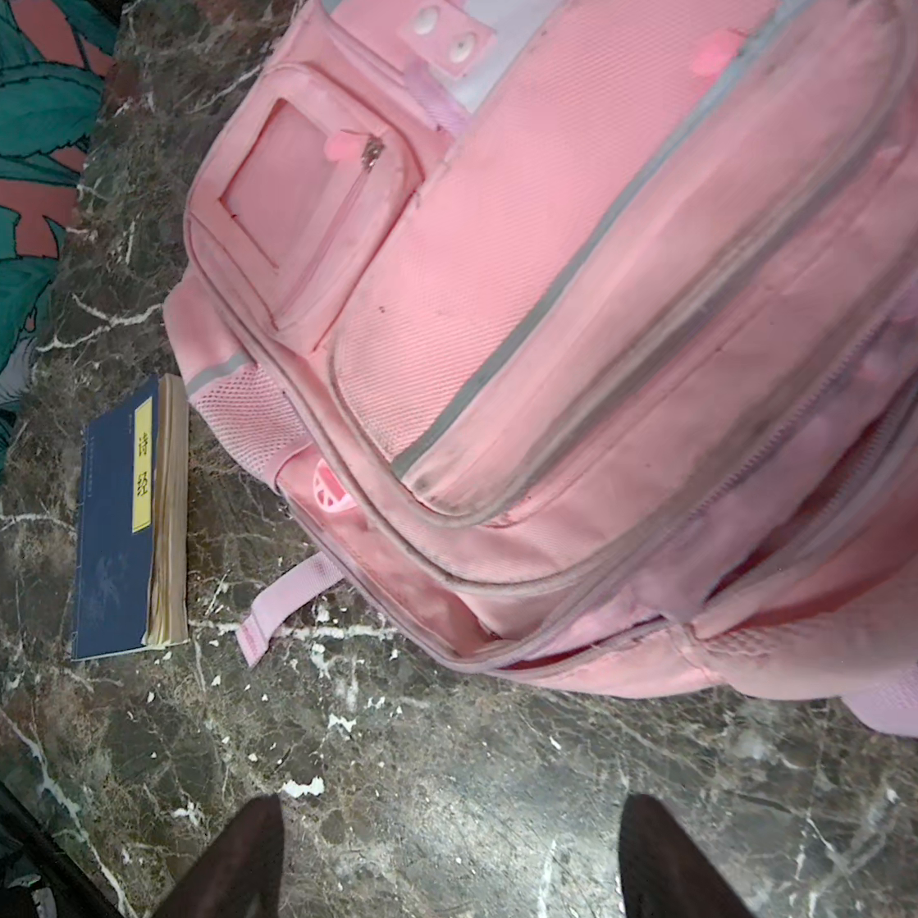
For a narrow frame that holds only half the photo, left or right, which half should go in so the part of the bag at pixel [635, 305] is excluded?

left

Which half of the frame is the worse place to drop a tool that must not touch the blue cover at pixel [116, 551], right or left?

left

